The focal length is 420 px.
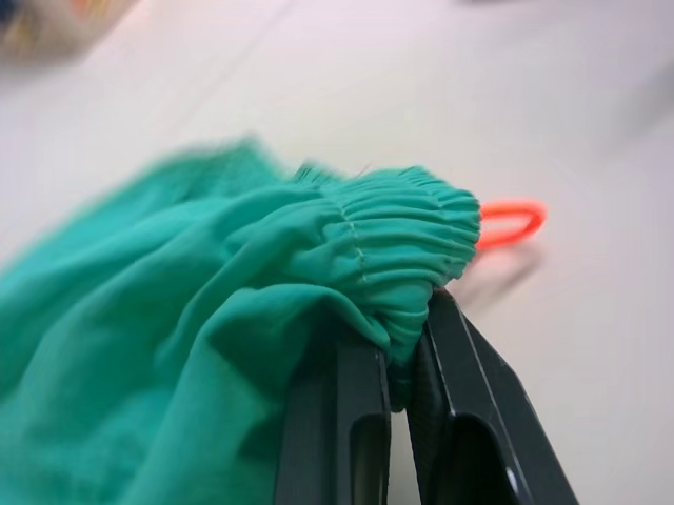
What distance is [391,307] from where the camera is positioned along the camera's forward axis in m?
0.069

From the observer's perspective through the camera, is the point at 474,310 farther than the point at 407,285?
Yes

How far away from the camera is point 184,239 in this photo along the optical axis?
0.294ft

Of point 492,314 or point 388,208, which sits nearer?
point 388,208

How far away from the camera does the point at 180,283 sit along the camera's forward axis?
0.086 meters

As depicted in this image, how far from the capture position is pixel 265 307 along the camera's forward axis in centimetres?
6.8

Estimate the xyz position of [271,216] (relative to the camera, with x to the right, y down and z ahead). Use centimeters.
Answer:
(-1.3, -0.7, 8.1)

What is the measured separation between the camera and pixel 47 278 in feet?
0.372

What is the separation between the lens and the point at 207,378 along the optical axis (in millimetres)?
70

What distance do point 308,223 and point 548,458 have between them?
0.173 ft

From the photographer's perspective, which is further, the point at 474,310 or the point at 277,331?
the point at 474,310

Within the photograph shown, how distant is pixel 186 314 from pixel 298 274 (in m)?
0.023

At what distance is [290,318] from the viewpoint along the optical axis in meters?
0.068

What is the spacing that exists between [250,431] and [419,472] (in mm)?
29

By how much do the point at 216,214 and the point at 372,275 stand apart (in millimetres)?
42

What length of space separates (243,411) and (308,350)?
15 millimetres

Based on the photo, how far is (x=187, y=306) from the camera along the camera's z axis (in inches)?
3.07

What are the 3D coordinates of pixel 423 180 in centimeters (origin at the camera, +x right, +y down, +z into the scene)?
(1.9, -1.6, 9.1)

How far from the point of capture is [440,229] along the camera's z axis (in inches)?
3.00

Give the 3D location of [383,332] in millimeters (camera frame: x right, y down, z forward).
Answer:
(8, 13, 68)

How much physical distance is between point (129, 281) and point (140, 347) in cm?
1.4
